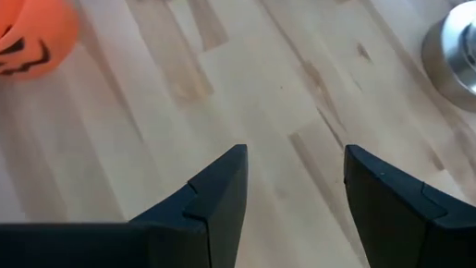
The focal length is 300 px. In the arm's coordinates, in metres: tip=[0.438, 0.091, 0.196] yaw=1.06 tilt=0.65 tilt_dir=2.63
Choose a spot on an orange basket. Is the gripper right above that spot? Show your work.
Orange basket: pixel (29, 16)
Going straight down, the gripper lands at: (285, 187)
Gap right in the picture ≈ -0.216 m
Gap up in the picture ≈ 0.134 m
Picture right, in the arm's axes = (cos(yaw), sin(yaw)) = (cos(1.06), sin(1.06)) = (0.489, 0.872)
Picture up, in the arm's axes = (-sin(yaw), cos(yaw)) = (-0.872, 0.489)
Move = gap right · picture right + gap up · picture up = -0.216 · (0.489, 0.872) + 0.134 · (-0.872, 0.489) = (-0.222, -0.123) m
Goal = tip + move = (0.438, 0.091) + (-0.222, -0.123) = (0.216, -0.032) m
Distance to move = √((-0.222)² + (-0.123)²) = 0.254 m
Lined up (within 0.02 m)? 0.254 ≥ 0.02, so no
